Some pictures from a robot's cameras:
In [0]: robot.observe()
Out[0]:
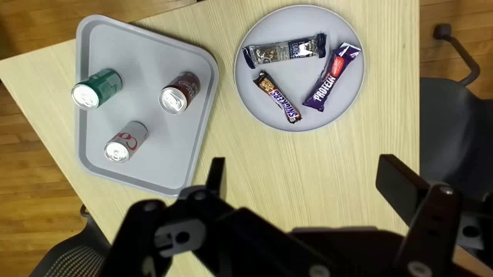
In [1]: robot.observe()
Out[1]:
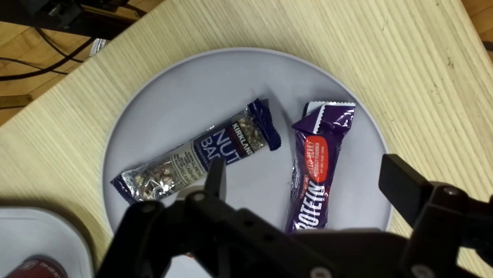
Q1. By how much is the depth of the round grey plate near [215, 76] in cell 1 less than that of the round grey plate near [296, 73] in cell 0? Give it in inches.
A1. 13 inches.

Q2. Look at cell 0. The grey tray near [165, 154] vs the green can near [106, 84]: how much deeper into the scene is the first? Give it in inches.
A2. 6 inches.

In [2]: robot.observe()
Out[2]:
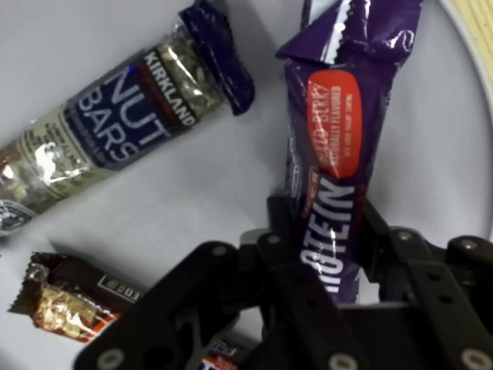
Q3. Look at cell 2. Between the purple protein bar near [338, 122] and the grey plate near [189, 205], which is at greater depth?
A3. The grey plate.

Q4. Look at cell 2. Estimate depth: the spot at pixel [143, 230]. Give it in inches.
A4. 7 inches.

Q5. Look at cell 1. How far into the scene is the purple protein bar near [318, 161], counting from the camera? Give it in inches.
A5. 9 inches.

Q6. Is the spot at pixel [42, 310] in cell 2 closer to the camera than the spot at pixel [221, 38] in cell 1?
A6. Yes.

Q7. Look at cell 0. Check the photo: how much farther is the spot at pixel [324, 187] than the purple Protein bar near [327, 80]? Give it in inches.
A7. 6 inches.

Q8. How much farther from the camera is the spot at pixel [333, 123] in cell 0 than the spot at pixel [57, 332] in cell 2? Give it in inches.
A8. 18 inches.

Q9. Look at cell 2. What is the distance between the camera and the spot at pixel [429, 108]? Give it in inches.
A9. 6 inches.

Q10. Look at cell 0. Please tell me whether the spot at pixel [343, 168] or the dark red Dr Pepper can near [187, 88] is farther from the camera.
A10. The spot at pixel [343, 168].

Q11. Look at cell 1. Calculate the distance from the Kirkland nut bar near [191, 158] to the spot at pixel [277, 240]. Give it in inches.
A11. 7 inches.

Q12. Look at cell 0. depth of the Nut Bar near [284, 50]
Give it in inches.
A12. 22 inches.

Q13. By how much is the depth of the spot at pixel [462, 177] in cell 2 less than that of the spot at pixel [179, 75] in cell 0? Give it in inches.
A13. 17 inches.

